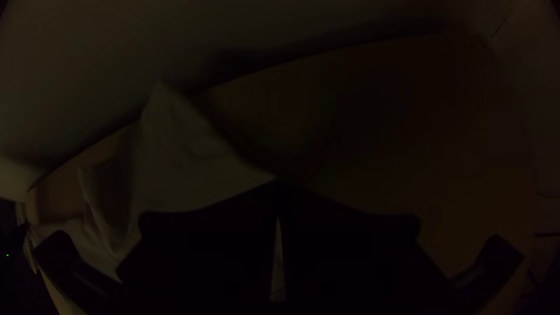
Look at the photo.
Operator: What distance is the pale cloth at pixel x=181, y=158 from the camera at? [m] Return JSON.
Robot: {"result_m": 0.110}
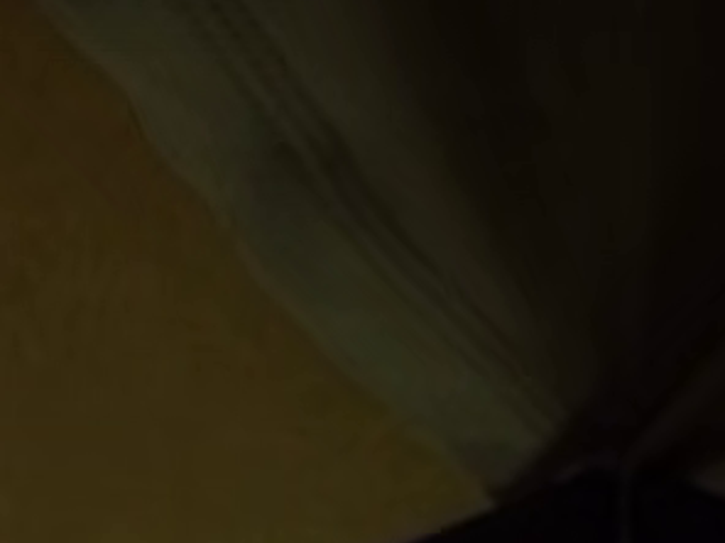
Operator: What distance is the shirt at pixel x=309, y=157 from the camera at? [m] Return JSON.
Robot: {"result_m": 0.094}
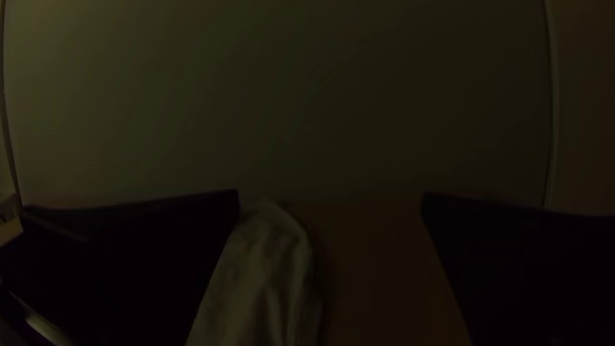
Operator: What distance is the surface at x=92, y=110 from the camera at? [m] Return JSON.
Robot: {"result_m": 0.605}
